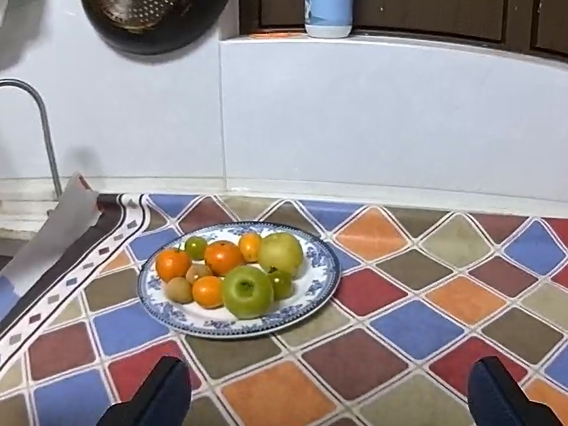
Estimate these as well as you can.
**Question:** How wide is the green apple seen at (245, 289) from the gripper's point of view, in centimeters?
**Answer:** around 5 centimeters

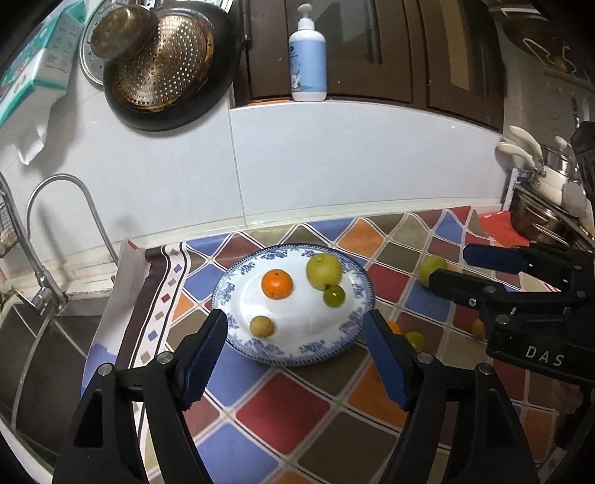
**Question:** How wide is the large orange seen at (277, 285) from the gripper's point of view, in centimeters?
**Answer:** around 4 centimeters

